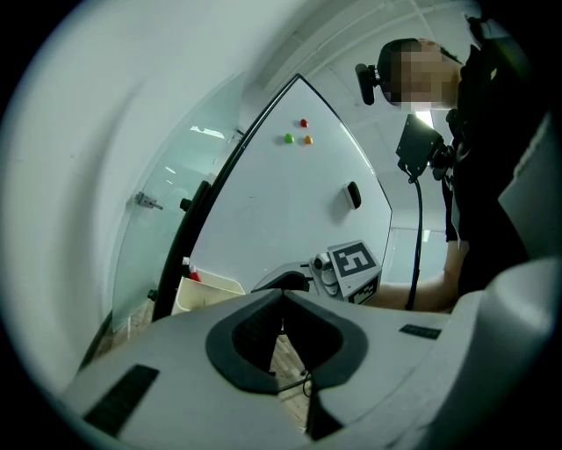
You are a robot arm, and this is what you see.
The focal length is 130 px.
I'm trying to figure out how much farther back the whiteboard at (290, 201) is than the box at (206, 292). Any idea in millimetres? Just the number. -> 149
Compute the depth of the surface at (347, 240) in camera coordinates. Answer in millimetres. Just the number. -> 522
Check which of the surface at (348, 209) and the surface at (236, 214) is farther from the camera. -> surface at (348, 209)
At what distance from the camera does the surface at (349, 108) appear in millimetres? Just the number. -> 1743
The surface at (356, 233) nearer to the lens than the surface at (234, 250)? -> No.
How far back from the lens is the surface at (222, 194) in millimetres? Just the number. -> 258
